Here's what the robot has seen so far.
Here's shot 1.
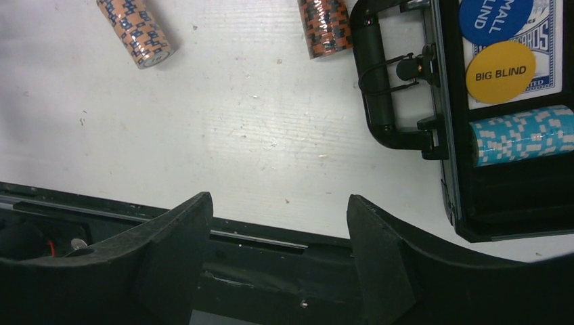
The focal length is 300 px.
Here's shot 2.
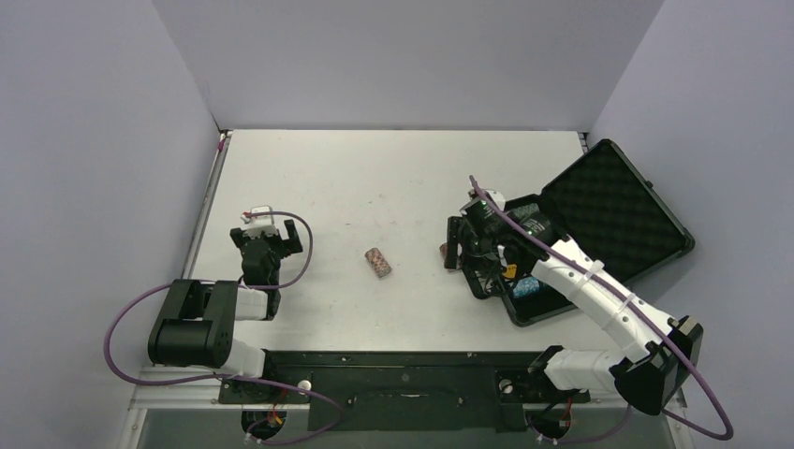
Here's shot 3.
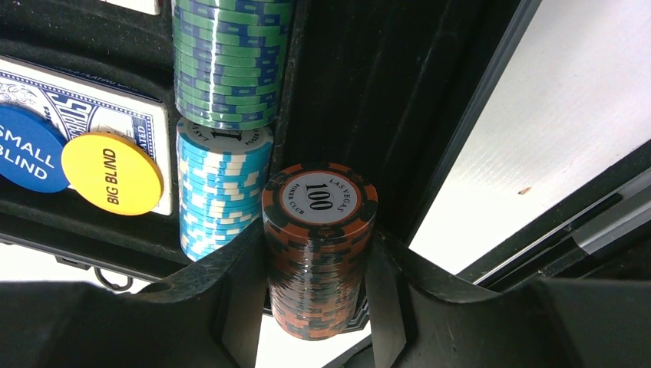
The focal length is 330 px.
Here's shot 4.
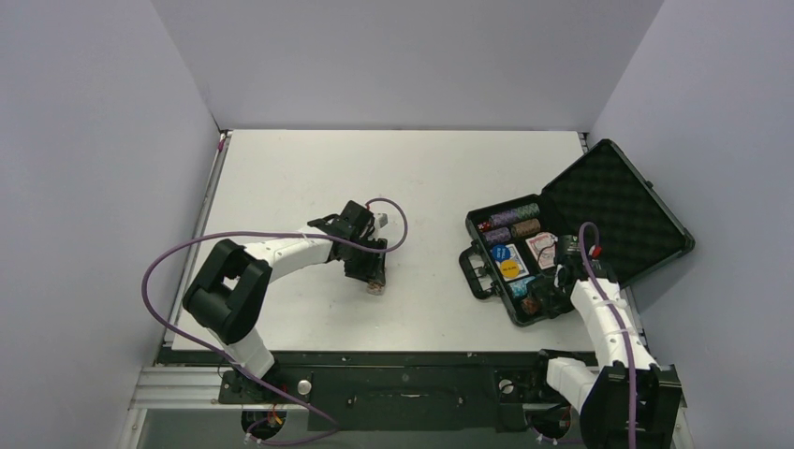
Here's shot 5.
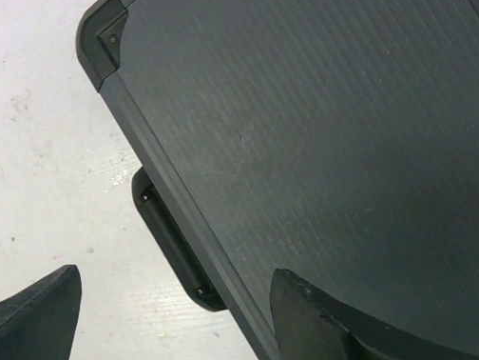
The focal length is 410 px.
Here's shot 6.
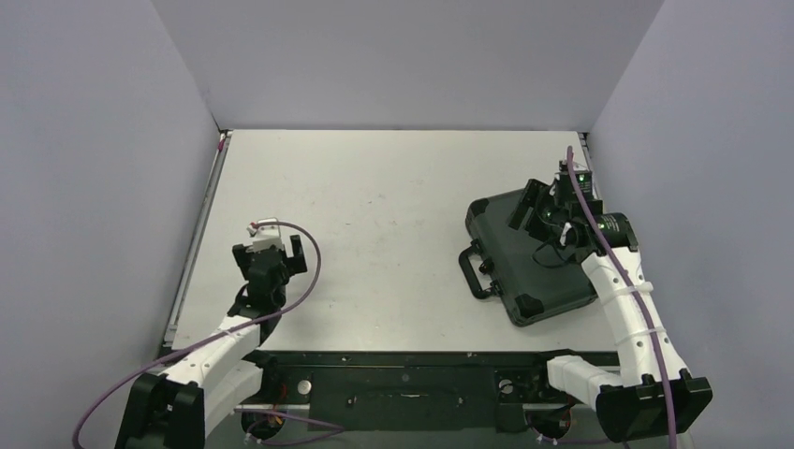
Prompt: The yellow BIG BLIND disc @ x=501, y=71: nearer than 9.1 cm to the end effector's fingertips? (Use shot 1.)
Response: no

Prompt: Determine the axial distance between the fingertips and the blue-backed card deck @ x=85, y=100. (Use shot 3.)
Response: 4.0 cm

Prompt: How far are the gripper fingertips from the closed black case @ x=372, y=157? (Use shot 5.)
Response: 14.6 cm

